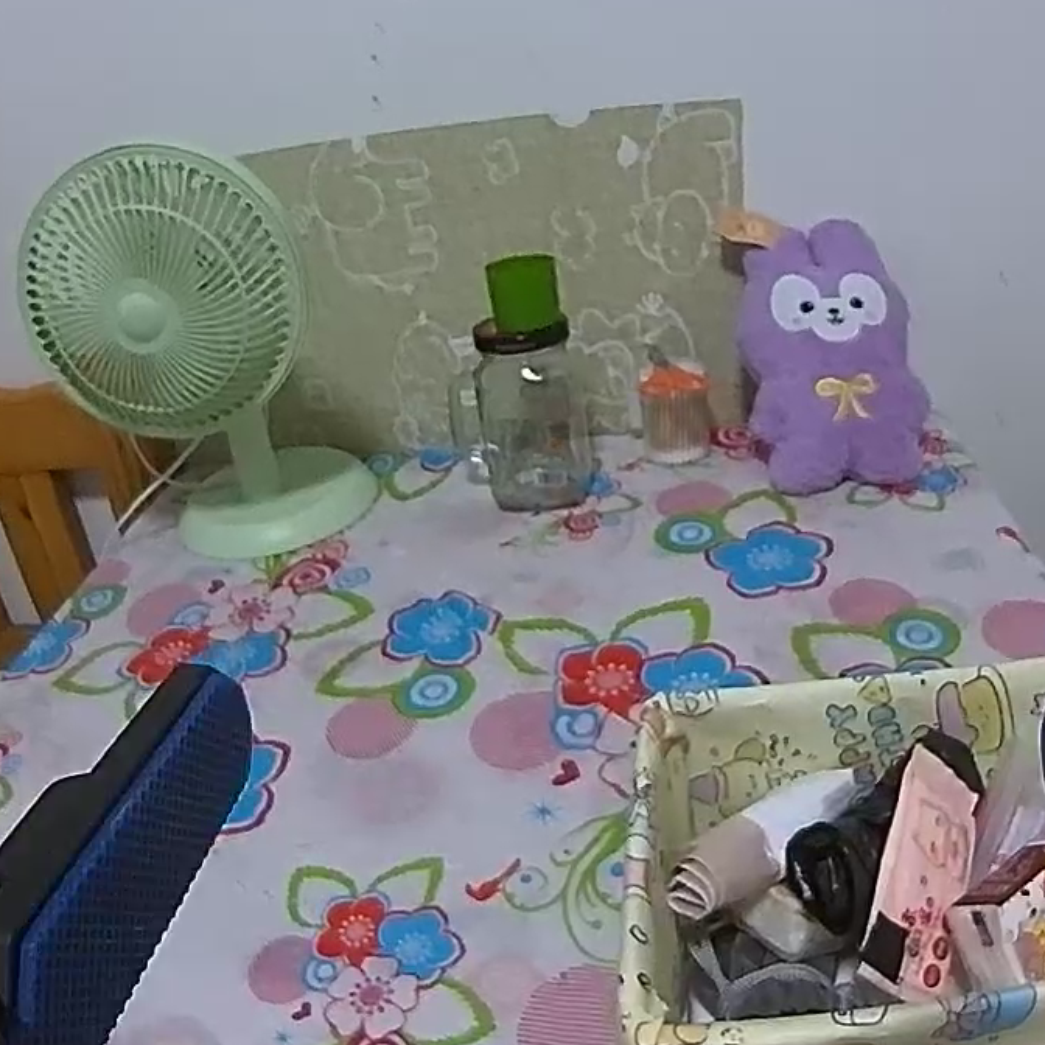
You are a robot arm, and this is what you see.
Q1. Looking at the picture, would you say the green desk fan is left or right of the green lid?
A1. left

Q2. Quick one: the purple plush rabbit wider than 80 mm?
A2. yes

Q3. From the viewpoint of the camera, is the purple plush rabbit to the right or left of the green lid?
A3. right

